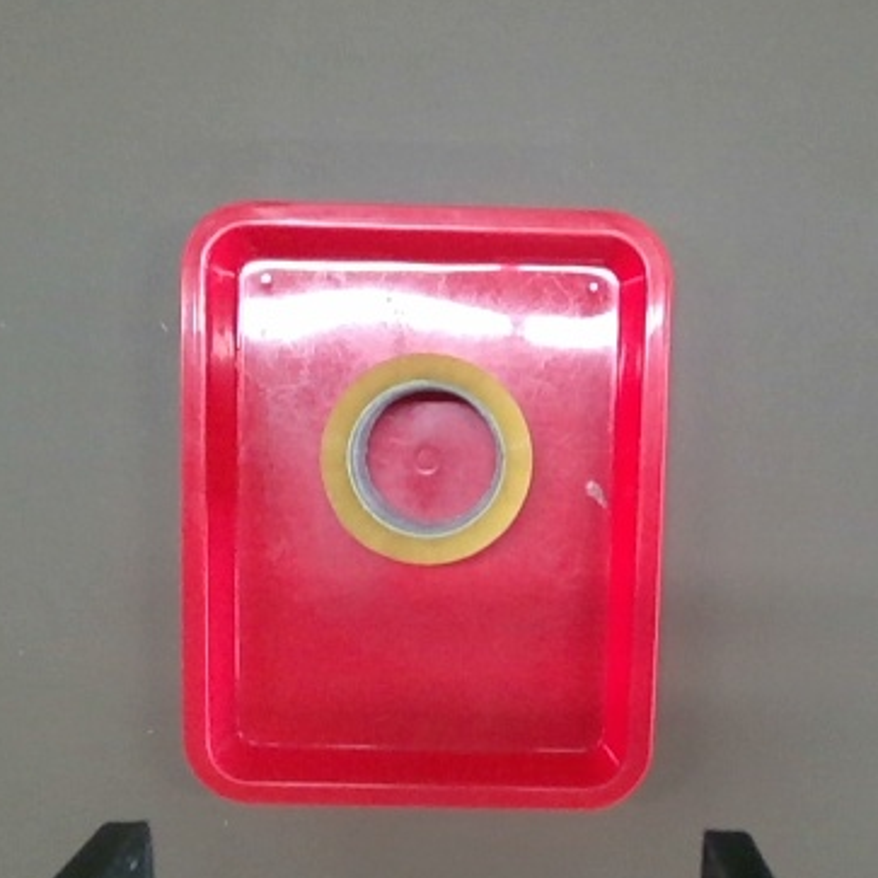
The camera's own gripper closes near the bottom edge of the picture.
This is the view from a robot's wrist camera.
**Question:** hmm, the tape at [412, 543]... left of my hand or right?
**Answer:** left

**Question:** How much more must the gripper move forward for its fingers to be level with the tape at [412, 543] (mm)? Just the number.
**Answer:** 339

